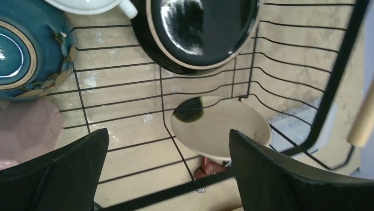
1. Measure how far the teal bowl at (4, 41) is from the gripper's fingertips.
about 154 mm
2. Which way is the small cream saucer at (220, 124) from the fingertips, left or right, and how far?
right by 77 mm
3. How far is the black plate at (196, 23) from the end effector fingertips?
about 176 mm
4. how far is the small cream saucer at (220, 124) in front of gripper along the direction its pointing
about 110 mm
